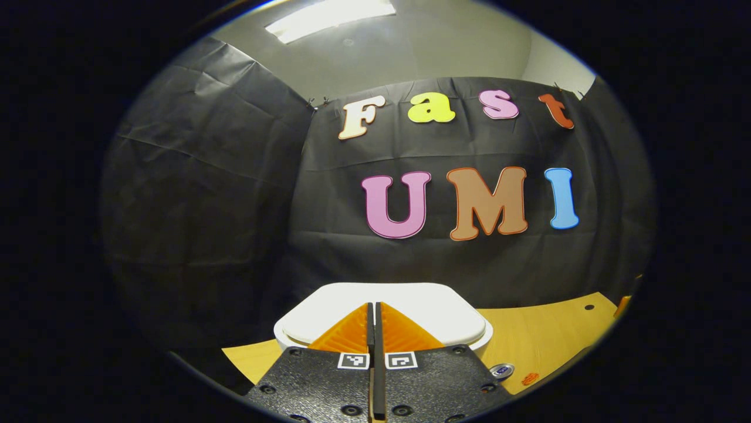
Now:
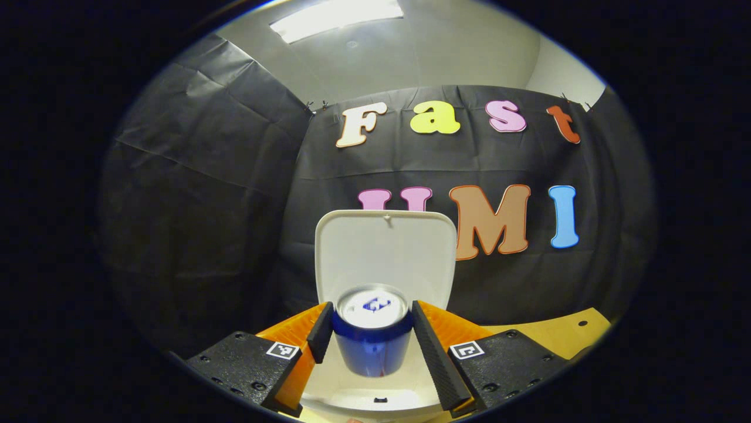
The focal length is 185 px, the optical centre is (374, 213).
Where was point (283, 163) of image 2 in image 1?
[289, 156]
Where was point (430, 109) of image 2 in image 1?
[426, 100]
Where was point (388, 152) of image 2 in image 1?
[388, 141]
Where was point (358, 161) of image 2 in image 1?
[360, 151]
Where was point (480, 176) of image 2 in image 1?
[476, 159]
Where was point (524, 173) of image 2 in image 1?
[519, 155]
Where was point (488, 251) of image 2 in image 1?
[488, 232]
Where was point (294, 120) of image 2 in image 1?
[298, 115]
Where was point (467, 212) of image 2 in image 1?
[465, 194]
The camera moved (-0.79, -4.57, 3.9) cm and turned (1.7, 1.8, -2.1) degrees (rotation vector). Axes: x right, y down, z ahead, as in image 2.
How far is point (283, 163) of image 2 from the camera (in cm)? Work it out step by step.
Match in image 1: (289, 156)
Lens distortion: too large to triangulate
Depth by eye ≈ 78.1 cm
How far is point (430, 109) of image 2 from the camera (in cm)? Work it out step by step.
Match in image 1: (426, 100)
Lens distortion: too large to triangulate
Depth by eye ≈ 71.2 cm
